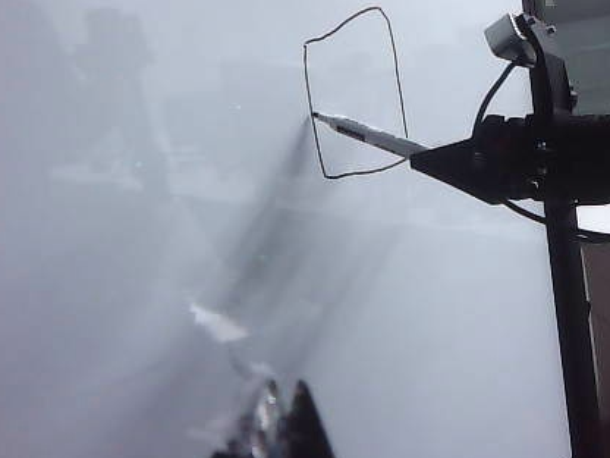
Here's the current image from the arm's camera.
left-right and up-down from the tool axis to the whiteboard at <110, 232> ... 15.2 centimeters left, then 19.2 centimeters down.
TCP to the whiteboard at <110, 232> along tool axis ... 29.6 centimeters.
